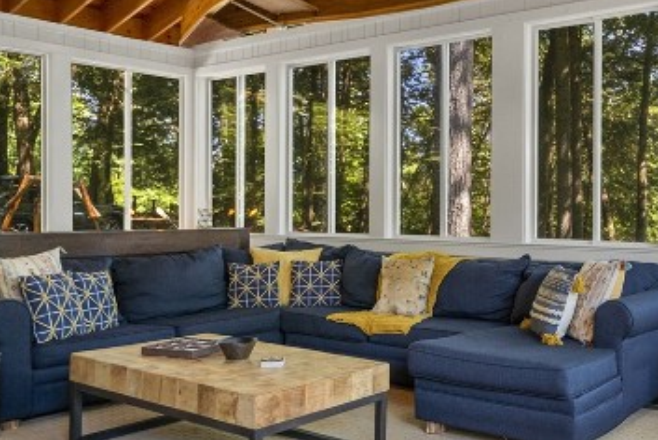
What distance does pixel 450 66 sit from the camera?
6235mm

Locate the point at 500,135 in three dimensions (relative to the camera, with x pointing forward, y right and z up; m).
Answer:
(5.68, 1.32, 0.65)

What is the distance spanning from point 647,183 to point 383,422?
2.64 m

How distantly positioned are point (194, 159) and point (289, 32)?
181 centimetres

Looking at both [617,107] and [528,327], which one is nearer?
[528,327]

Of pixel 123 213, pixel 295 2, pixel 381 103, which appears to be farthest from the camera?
pixel 123 213

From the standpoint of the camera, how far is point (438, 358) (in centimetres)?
393

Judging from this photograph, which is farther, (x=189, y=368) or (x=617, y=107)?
(x=617, y=107)

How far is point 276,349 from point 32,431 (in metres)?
1.39

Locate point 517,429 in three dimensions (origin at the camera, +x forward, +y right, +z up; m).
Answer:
(3.59, 0.93, -1.03)

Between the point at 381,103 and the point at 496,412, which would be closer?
the point at 496,412

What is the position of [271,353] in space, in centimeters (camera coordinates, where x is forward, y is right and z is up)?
(395, -27, -68)

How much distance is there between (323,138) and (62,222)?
248 cm

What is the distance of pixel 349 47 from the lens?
6.96m

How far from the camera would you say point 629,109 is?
16.5 feet

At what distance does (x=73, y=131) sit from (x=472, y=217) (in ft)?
12.8

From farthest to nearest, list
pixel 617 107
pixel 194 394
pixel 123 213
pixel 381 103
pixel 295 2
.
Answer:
pixel 123 213
pixel 381 103
pixel 617 107
pixel 295 2
pixel 194 394

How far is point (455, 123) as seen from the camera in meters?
6.18

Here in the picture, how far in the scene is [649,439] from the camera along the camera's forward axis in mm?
3701

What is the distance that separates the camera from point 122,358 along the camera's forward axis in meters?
3.88

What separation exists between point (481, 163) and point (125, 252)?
2.89 metres

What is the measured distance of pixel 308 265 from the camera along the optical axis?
584 cm

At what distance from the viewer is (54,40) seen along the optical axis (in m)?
7.47
